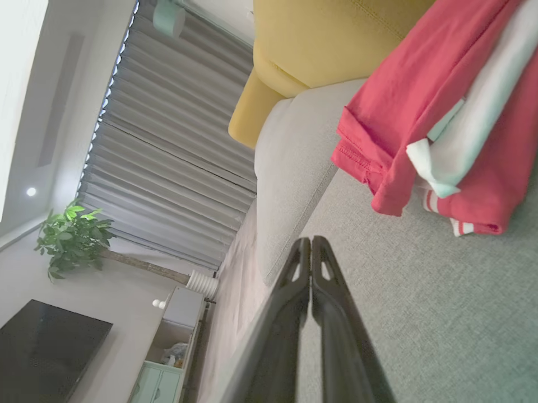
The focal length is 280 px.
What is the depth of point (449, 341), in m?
0.145
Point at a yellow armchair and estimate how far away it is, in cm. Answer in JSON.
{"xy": [327, 40], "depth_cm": 60.7}
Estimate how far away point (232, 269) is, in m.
3.048
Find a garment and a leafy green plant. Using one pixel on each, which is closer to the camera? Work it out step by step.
Garment: pixel (396, 108), depth ~ 19.4 cm
Leafy green plant: pixel (75, 235), depth ~ 278.7 cm
Comparison: 19.4 < 278.7
Closer to the camera: garment
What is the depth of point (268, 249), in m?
0.672
